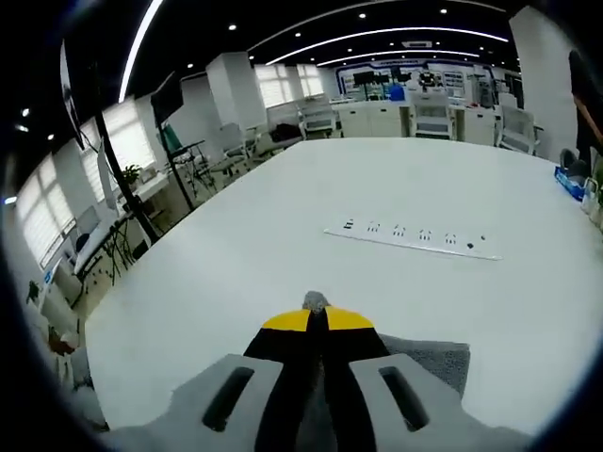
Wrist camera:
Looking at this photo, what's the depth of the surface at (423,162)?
47.7 cm
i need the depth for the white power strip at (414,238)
26.9 cm
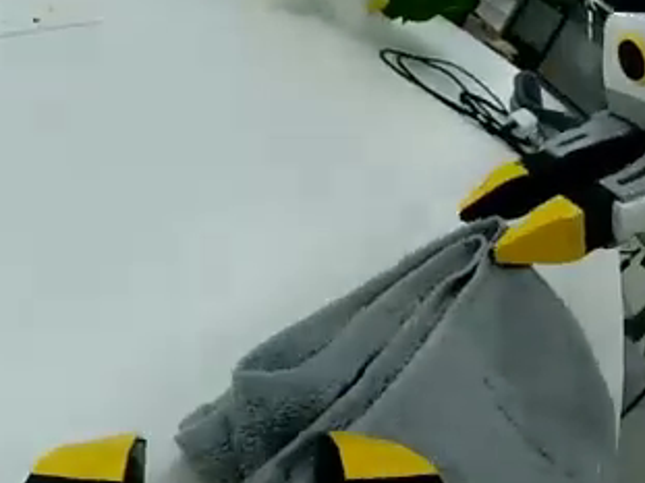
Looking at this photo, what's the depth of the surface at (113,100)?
25.9 cm
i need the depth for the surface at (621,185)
19.0 cm
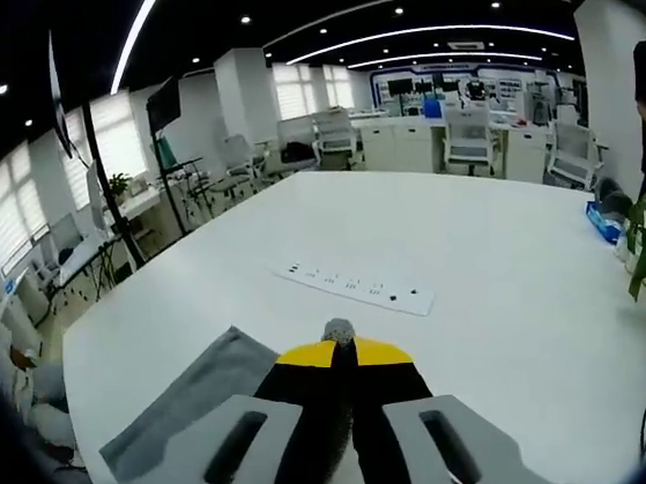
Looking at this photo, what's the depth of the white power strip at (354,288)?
38.8 cm
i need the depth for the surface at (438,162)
235.0 cm
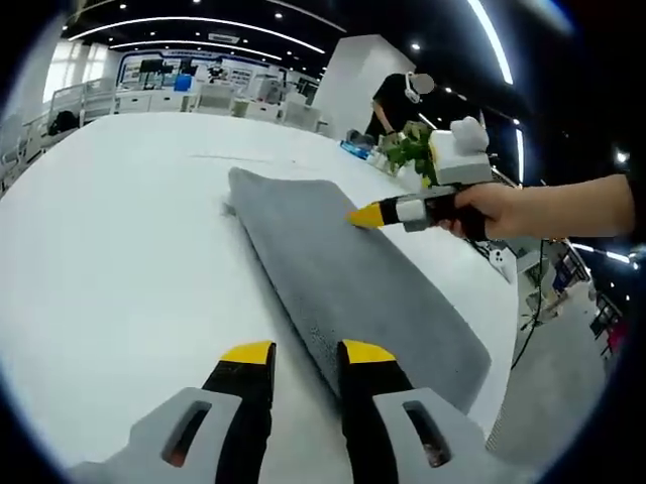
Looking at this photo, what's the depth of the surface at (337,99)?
290.3 cm
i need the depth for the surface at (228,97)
191.5 cm
